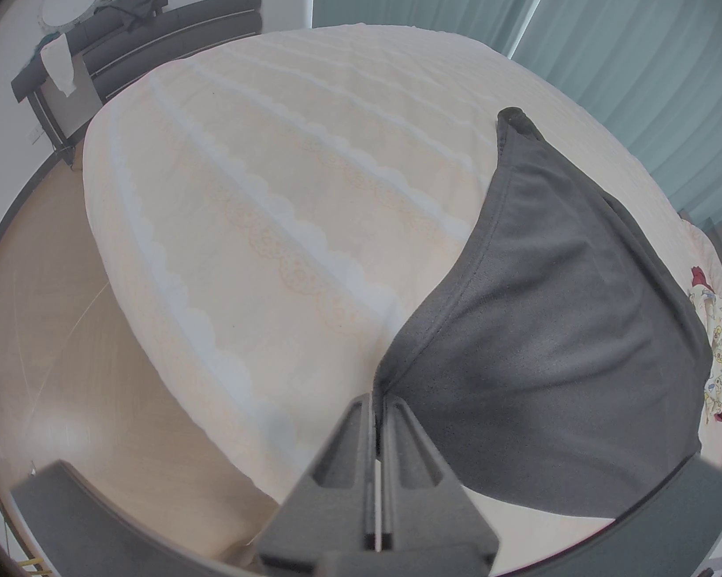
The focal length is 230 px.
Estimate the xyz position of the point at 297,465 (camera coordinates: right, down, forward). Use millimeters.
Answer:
(-30, 80, 88)

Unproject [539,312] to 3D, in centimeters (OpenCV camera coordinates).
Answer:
(11.2, 1.6, 12.0)

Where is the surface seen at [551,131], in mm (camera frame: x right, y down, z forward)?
(338, -281, 277)

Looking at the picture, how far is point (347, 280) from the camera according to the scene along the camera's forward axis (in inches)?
4.79

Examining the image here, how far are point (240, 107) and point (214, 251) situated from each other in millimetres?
177

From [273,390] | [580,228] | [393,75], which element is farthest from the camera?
[393,75]

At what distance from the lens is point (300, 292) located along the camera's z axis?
0.382 feet

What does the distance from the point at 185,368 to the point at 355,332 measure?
90mm

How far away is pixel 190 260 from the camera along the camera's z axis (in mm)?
115

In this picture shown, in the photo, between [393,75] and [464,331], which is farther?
[393,75]

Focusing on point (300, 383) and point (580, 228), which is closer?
point (300, 383)

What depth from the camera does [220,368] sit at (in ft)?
0.323

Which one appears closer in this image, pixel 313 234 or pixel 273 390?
pixel 273 390

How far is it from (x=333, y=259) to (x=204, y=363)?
86mm

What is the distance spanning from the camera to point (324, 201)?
5.52 inches

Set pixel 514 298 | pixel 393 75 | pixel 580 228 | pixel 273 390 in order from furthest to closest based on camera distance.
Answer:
pixel 393 75
pixel 580 228
pixel 514 298
pixel 273 390

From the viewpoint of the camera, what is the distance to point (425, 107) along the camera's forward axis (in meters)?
0.216

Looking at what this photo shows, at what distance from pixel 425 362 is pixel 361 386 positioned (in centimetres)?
3.2

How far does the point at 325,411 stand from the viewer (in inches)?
3.84

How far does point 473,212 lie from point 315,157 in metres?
0.126

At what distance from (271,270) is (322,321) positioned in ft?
0.128

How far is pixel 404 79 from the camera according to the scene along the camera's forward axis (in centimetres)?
24.8

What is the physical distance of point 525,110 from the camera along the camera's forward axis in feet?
0.961
